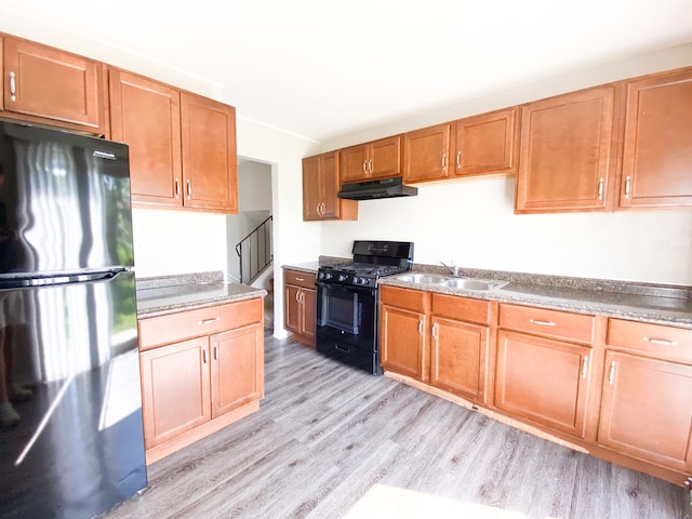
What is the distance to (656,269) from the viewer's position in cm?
204

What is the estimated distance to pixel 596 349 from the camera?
1806 mm

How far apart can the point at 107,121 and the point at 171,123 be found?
13.7 inches

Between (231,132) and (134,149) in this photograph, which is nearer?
(134,149)

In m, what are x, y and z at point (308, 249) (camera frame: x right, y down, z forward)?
(-0.50, -0.14, 4.10)

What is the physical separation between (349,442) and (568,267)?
2085mm

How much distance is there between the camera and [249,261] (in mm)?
6059

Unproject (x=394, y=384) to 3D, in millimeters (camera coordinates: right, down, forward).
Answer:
(436, 1131, 2754)

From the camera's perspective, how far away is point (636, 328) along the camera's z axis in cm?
168

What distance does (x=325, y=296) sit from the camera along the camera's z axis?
326cm

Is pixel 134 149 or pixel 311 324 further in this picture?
pixel 311 324

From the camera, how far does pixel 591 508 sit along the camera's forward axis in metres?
1.51

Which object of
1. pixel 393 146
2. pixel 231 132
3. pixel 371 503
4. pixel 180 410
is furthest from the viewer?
pixel 393 146

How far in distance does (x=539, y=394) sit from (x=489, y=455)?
529 mm

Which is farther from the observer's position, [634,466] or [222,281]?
[222,281]

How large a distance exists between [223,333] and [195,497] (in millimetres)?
865

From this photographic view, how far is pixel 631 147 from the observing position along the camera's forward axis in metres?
1.86

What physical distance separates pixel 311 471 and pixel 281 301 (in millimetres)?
2287

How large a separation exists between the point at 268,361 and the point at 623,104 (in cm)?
348

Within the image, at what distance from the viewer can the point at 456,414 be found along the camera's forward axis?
2.30m

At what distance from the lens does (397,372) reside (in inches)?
110

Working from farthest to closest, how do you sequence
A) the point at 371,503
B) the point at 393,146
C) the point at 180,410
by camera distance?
the point at 393,146
the point at 180,410
the point at 371,503

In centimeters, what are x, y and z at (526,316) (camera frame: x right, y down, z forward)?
(120, 38, 203)
